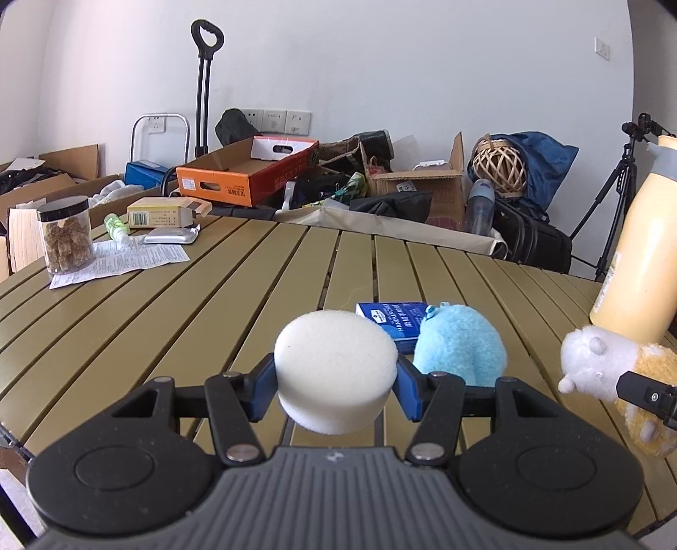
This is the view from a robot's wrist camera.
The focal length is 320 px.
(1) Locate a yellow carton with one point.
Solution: (165, 212)
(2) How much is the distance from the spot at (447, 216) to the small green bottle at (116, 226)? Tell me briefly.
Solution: About 687 mm apart.
